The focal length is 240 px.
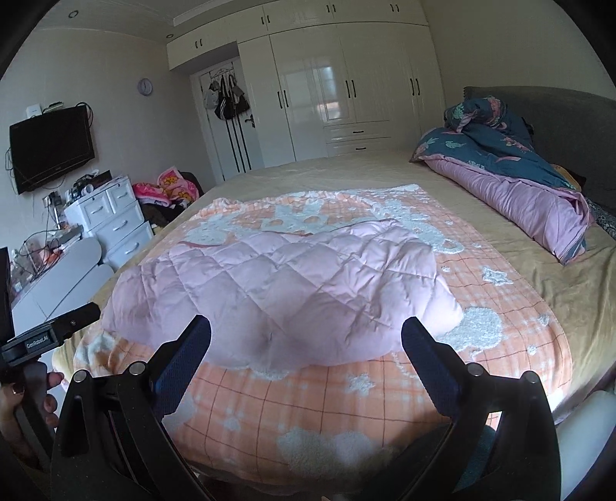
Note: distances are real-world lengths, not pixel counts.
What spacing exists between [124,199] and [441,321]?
6.320 ft

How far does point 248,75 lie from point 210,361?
2968 millimetres

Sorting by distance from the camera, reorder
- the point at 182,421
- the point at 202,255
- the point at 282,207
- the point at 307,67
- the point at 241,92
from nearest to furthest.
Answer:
the point at 182,421, the point at 202,255, the point at 282,207, the point at 307,67, the point at 241,92

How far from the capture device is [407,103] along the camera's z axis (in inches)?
86.32

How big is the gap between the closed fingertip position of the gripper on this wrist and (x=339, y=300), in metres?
0.165

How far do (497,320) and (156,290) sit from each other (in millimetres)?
560

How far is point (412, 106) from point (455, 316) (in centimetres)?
289.8

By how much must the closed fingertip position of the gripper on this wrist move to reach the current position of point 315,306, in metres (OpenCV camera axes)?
(0.009, 0.028, 0.149)

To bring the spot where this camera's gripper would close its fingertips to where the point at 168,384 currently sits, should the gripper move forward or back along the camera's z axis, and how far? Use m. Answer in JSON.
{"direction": "back", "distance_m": 0.064}

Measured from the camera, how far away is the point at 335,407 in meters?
0.240

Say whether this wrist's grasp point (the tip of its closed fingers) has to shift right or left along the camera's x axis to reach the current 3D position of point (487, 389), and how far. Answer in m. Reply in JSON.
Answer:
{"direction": "right", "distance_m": 0.057}

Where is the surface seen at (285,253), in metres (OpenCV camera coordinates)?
(-0.034, -0.001, 0.384)

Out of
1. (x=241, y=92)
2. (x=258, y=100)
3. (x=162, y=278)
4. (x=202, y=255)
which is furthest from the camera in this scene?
(x=241, y=92)

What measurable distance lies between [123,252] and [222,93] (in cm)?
262.8

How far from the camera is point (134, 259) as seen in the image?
742 millimetres

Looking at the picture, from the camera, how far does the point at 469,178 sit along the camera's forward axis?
71.8 centimetres

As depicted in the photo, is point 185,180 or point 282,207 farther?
point 185,180

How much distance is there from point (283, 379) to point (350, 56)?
9.777 ft

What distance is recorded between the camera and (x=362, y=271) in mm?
315

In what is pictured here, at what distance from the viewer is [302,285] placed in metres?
0.307

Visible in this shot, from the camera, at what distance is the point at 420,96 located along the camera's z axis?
83.12 inches

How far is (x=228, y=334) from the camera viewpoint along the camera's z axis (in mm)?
267

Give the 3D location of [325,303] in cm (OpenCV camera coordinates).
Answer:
(2.4, 6.1, 28.2)

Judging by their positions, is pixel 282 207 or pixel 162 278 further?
pixel 282 207

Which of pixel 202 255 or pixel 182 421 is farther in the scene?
pixel 202 255

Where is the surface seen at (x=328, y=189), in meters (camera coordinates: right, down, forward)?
(0.097, -0.272, 0.986)

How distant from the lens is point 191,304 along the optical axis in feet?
0.972
